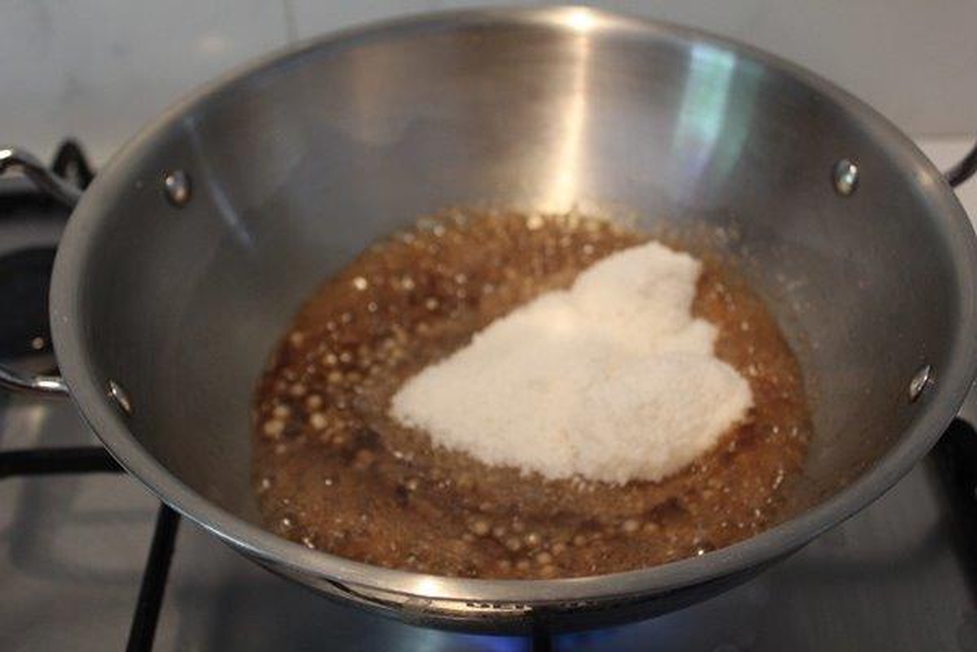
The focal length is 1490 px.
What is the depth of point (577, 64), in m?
0.53
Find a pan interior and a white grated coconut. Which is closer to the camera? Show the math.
Pan interior: at (512, 150), depth: about 54.6 cm
White grated coconut: at (587, 377), depth: about 48.1 cm
Compare the depths: 48.1 < 54.6
Closer to the camera: white grated coconut
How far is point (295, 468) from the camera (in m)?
0.47
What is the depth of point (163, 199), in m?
0.48
